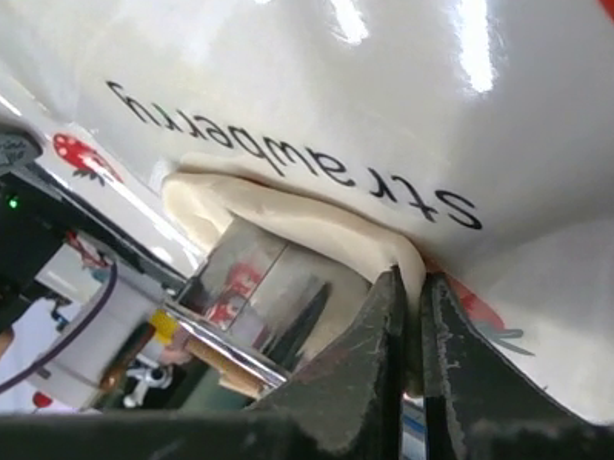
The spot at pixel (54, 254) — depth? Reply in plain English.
The spot at pixel (54, 254) appears at a camera distance of 60.4 centimetres.

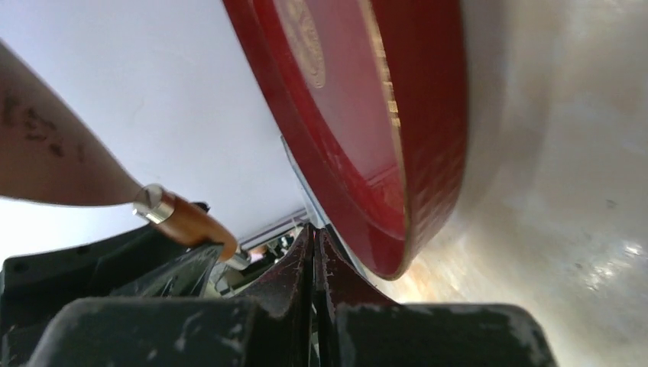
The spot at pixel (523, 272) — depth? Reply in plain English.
The spot at pixel (523, 272) appears at a camera distance of 9.9 centimetres.

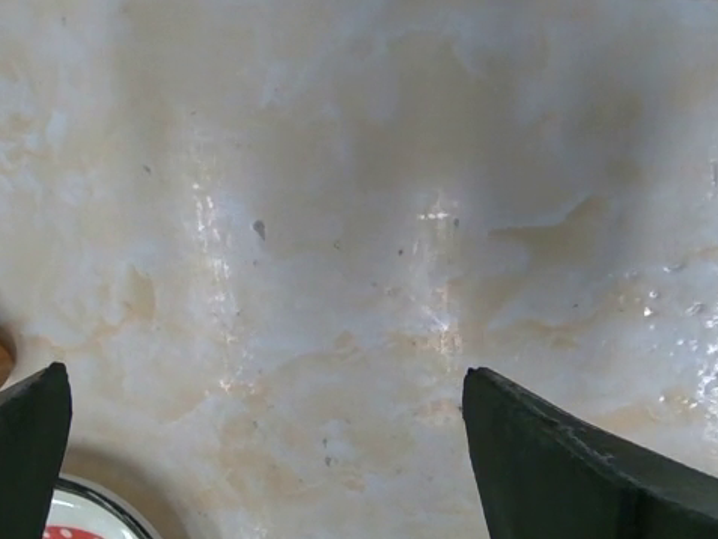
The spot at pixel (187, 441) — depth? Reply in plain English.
The spot at pixel (187, 441) appears at a camera distance of 23.9 centimetres.

